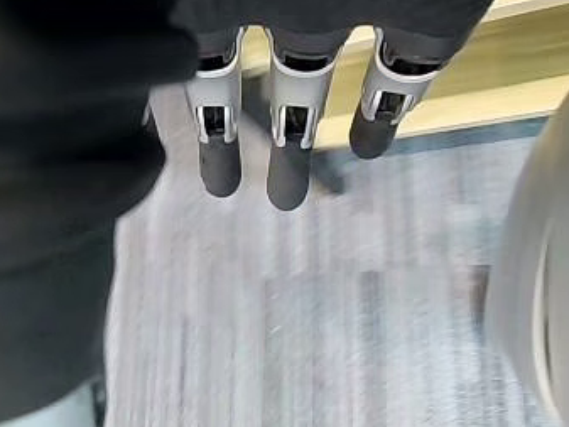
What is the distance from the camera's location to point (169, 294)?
0.693 m

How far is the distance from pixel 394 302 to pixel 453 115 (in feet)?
0.741

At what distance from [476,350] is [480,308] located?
46 millimetres

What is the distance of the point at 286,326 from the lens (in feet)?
2.095

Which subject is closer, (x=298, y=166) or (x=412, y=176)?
(x=298, y=166)

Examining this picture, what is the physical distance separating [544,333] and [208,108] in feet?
0.359

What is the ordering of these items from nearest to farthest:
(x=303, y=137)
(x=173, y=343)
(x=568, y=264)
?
(x=568, y=264)
(x=303, y=137)
(x=173, y=343)

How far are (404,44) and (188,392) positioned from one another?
630mm

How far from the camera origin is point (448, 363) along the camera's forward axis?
57.9 cm

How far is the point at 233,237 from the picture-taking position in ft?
2.231

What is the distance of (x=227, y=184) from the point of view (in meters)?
0.170

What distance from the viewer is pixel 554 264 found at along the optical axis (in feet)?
0.437

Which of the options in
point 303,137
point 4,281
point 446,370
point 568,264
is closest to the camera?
point 4,281

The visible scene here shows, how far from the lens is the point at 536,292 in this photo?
0.462ft

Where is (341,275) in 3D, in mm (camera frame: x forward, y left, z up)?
(631, -69, -77)

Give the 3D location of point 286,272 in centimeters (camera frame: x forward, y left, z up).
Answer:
(65.1, -0.1, -7.5)

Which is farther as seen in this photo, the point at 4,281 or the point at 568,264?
the point at 568,264

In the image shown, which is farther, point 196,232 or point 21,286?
point 196,232

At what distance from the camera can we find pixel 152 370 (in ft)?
2.233

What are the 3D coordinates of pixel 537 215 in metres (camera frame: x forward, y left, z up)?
(0.144, -0.069, 0.000)

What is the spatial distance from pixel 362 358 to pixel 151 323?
0.289 m

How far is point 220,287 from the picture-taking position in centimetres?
67.3

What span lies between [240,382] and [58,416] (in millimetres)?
614
